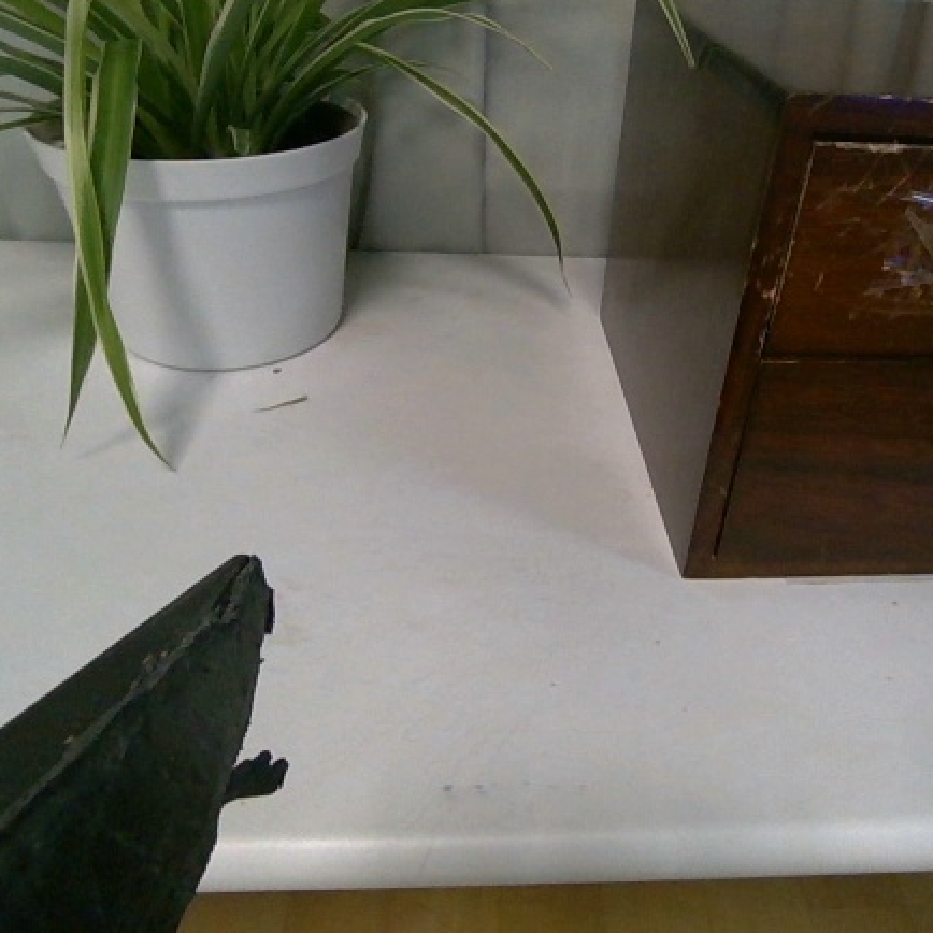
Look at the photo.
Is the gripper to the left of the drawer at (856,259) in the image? Yes.
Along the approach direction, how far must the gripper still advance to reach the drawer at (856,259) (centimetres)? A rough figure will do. 20cm.
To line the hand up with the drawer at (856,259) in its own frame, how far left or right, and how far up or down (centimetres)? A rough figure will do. Right 10cm; down 3cm.
